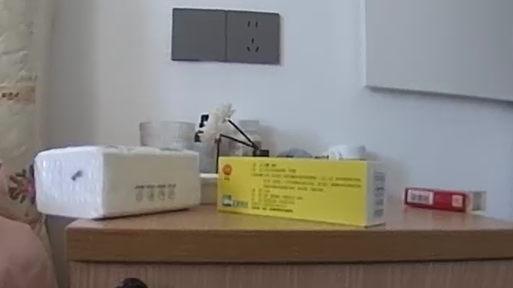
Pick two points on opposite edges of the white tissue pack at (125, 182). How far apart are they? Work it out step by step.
Real span ≈ 15.6 cm
Edge pixels: (34, 182), (199, 182)
Span in the image = 199 - 34 = 165 px
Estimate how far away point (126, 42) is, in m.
0.816
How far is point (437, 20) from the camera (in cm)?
83.4
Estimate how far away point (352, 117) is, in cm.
86.2
